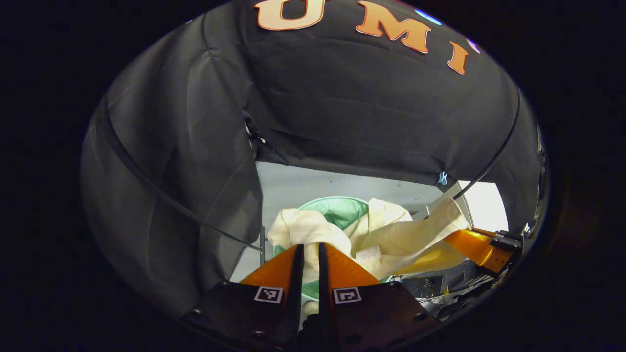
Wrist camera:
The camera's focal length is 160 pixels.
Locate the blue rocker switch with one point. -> I'd need a view that shows the blue rocker switch, and this one doesn't.
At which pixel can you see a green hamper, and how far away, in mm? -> (337, 211), 605 millimeters
